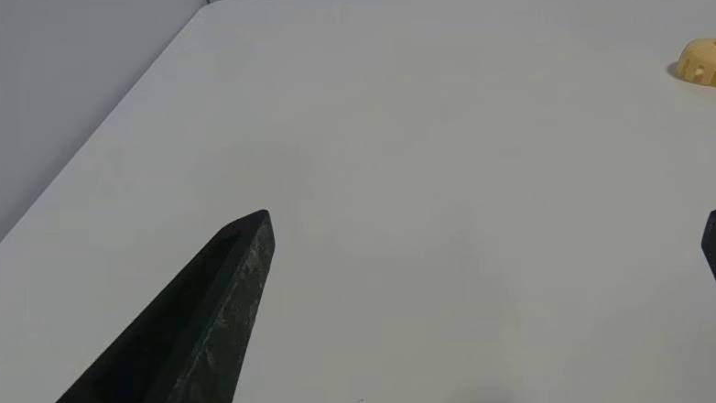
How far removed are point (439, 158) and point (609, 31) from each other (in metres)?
0.207

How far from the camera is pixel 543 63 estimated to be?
42.4 cm

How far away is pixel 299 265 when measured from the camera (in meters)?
0.299

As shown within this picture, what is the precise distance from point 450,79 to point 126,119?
238 millimetres

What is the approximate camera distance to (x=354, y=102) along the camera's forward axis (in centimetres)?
42.6

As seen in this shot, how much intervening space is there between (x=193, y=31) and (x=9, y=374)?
385 mm

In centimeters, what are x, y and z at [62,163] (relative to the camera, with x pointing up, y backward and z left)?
(2.5, -44.1, 20.1)

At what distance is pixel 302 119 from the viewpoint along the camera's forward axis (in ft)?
1.374

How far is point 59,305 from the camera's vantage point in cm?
30.9

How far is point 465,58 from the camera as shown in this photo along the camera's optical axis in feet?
1.485

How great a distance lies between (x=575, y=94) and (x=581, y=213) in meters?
0.125

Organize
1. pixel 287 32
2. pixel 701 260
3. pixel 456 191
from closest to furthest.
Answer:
pixel 701 260 < pixel 456 191 < pixel 287 32

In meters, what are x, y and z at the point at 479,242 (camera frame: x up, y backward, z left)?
(-0.020, -0.288, -0.061)

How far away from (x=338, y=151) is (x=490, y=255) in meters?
0.136

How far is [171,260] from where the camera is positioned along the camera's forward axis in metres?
0.322

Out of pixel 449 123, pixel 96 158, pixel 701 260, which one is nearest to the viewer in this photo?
pixel 701 260

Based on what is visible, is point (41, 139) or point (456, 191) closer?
point (456, 191)

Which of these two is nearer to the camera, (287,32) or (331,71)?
(331,71)

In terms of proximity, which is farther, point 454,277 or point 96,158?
point 96,158

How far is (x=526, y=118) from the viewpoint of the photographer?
37.0cm

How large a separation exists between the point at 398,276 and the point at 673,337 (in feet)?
0.407

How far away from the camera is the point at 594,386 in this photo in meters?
0.211

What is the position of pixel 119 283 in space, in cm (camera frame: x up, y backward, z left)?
(-4.2, -31.4, 11.9)
